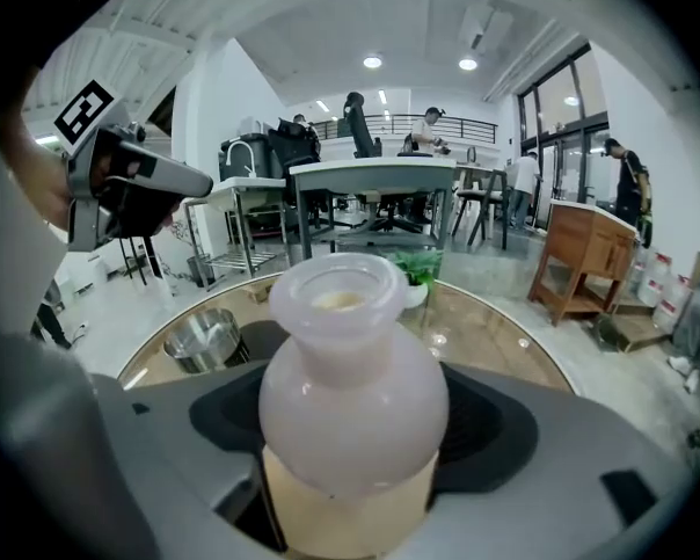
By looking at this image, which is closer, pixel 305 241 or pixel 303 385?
pixel 303 385

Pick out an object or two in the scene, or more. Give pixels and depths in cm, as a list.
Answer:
- frosted pale container [349, 382]: 5.6 cm

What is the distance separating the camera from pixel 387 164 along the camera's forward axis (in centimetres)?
58.7

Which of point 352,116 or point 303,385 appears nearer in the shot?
point 303,385

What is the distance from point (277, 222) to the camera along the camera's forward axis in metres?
1.548

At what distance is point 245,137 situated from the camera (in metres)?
1.207

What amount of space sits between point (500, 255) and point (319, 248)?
1342 mm

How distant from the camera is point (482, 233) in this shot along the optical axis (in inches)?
58.37

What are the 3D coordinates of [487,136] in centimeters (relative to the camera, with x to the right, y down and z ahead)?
(457.3, -488.7, 389.5)

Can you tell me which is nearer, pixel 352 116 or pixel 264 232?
pixel 352 116

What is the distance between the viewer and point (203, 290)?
130.0cm

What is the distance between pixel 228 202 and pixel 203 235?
0.860m

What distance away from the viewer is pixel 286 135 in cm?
132.2

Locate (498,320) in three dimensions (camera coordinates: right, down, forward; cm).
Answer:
(23.7, 6.6, 22.3)

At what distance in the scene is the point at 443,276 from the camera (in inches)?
44.43

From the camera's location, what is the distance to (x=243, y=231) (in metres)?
0.936

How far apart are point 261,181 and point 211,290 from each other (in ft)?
3.355

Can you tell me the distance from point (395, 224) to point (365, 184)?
26.96 inches
